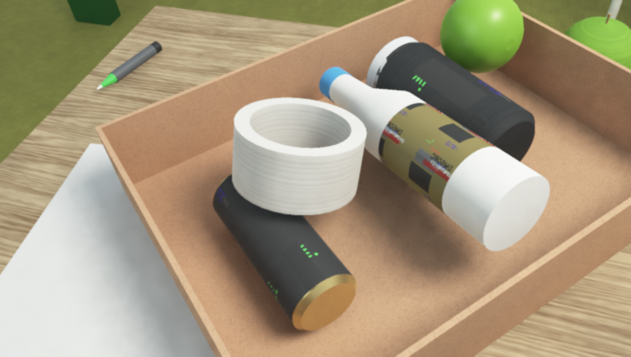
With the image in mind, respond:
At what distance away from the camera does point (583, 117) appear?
20.49 inches

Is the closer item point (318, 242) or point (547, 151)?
point (318, 242)

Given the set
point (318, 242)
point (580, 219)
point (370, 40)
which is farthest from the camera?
point (370, 40)

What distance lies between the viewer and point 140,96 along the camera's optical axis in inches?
23.83

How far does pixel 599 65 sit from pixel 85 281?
47.1 centimetres

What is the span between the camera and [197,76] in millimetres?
624

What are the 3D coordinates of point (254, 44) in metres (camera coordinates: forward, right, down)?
(0.661, -0.073, -0.161)

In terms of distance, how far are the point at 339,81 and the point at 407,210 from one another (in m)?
0.133

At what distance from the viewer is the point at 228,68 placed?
24.83 inches

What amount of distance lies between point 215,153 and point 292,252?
0.186 m

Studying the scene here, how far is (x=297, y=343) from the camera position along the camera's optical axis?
38.8cm

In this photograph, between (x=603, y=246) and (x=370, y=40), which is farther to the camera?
(x=370, y=40)

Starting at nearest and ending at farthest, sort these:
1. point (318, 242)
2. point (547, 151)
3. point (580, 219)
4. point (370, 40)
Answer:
point (318, 242) → point (580, 219) → point (547, 151) → point (370, 40)

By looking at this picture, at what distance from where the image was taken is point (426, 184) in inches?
15.45

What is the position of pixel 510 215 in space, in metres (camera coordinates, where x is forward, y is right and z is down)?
(0.362, 0.129, 0.024)

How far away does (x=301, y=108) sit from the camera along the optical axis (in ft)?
1.448

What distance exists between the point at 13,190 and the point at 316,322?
1.078ft

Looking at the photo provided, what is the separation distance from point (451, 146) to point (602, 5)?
202.0 centimetres

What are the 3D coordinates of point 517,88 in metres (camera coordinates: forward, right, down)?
(0.568, 0.209, -0.094)

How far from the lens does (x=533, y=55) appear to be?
0.540 m

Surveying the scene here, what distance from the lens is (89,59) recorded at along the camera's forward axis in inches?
79.05

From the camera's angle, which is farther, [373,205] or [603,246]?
[373,205]

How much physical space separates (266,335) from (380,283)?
0.093 m
